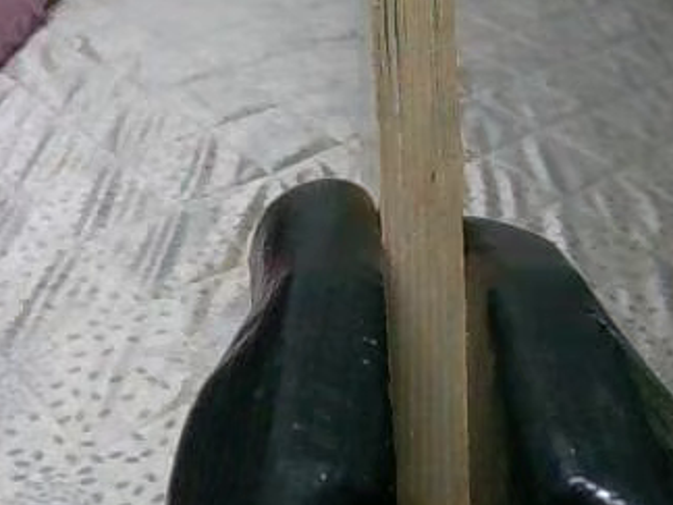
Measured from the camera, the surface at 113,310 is 63.1 centimetres away.
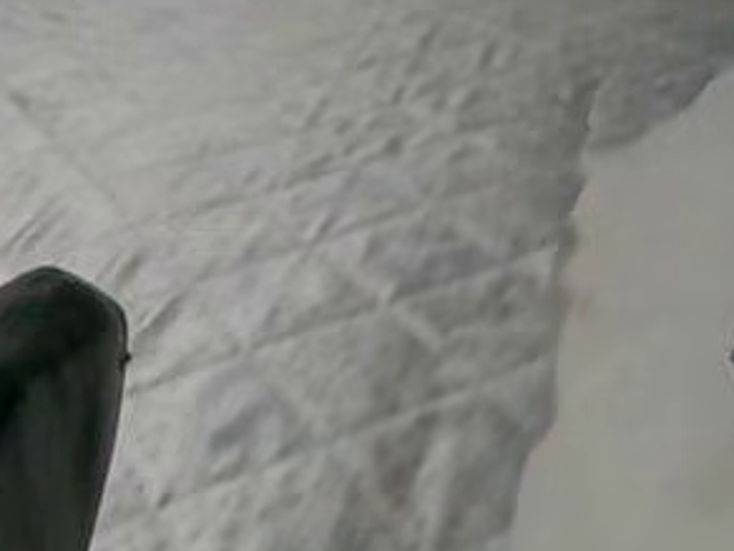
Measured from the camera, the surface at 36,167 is 88.4 centimetres away.
